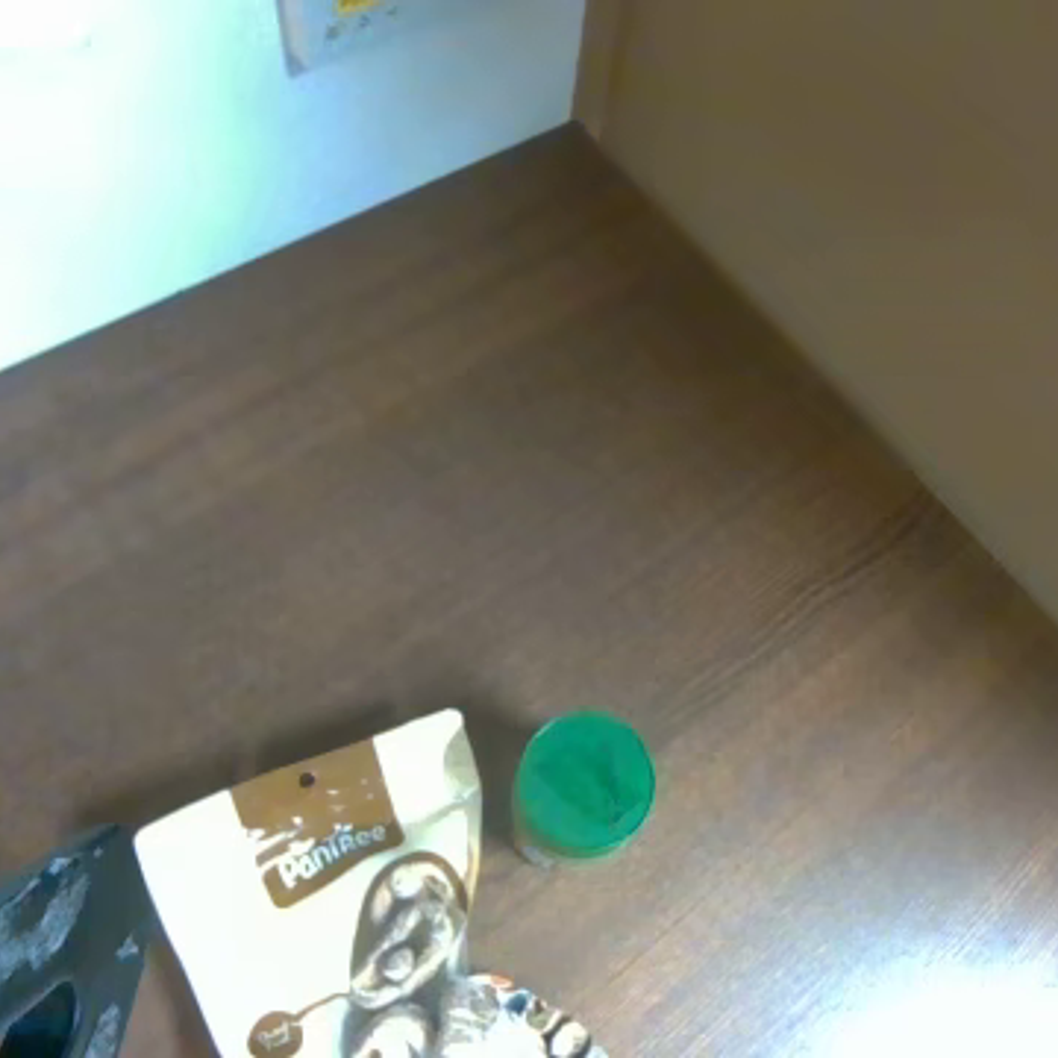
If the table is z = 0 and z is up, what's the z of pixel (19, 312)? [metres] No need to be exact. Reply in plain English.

Pixel (19, 312) is 0.04 m above the table.

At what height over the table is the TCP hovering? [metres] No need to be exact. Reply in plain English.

The tool tip's height over the table is 0.44 m.

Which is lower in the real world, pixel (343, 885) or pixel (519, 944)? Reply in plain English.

The one that's lower is pixel (519, 944).

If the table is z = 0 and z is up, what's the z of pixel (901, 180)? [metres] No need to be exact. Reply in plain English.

Measured up from the table, pixel (901, 180) is at 0.16 m.

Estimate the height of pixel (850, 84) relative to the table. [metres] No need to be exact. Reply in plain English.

Relative to the table, the height of pixel (850, 84) is 0.19 m.

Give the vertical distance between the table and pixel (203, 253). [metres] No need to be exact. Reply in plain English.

Relative to the table, the height of pixel (203, 253) is 0.02 m.

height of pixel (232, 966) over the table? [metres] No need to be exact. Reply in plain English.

Relative to the table, the height of pixel (232, 966) is 0.03 m.

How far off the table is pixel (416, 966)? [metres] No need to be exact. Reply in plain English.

Measured up from the table, pixel (416, 966) is at 0.03 m.

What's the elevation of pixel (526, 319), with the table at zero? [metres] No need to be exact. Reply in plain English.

Pixel (526, 319) is 0.00 m above the table.

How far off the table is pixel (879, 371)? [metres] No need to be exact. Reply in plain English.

Pixel (879, 371) is 0.04 m above the table.

